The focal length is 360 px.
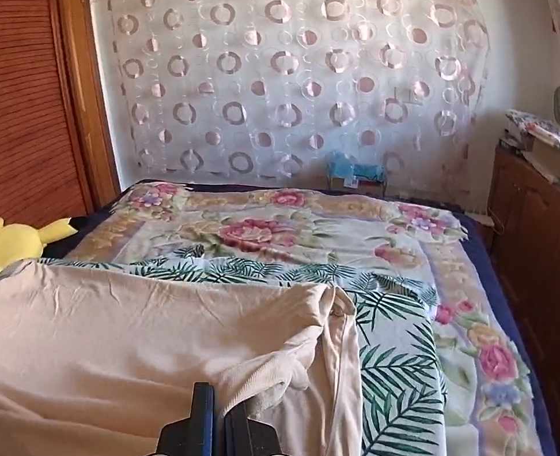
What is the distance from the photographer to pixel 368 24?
1.727 meters

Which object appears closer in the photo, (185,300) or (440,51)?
(185,300)

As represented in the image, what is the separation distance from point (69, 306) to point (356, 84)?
1907 millimetres

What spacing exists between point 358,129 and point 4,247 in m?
1.824

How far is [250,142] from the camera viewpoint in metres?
2.151

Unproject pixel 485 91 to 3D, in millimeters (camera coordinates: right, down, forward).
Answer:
(1188, -831, 1696)

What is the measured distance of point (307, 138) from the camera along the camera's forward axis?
207.7cm

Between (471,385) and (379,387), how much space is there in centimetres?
46.5

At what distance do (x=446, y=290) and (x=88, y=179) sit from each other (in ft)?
4.605

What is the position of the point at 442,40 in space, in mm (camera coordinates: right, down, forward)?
(932, -1078, 1653)

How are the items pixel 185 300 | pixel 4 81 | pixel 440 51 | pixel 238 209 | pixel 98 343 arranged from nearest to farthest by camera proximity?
1. pixel 98 343
2. pixel 185 300
3. pixel 4 81
4. pixel 238 209
5. pixel 440 51

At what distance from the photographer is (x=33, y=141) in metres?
1.049

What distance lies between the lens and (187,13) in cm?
184.4

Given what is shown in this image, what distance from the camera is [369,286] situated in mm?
908

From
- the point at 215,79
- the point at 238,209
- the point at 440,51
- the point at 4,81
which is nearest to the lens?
the point at 4,81

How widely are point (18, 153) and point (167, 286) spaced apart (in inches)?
38.79

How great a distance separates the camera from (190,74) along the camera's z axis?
6.634 ft

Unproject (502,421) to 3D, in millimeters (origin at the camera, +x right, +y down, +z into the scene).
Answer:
(459, 333, 526)

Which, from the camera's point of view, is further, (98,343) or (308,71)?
(308,71)

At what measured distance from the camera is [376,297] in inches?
16.80

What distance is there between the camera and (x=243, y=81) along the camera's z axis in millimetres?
1993

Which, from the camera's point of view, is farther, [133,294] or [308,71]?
[308,71]

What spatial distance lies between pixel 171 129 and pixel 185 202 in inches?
37.39
